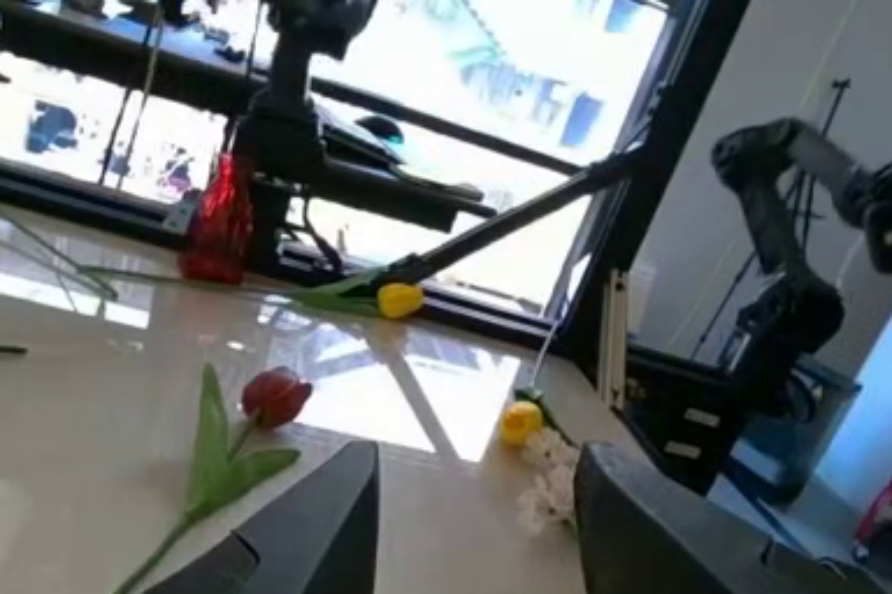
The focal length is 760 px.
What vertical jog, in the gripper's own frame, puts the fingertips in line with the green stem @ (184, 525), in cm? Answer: Move 14.7 centimetres down.
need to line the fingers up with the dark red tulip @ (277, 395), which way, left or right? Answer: Left, I think.
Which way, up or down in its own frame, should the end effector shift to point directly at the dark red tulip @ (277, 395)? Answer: You'd move down.
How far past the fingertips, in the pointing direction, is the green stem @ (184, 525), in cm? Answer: Close to 21.1 centimetres.
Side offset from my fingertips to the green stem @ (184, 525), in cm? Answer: It's 11.9 centimetres left.
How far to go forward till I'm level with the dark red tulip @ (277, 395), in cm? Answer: Approximately 33.7 centimetres.
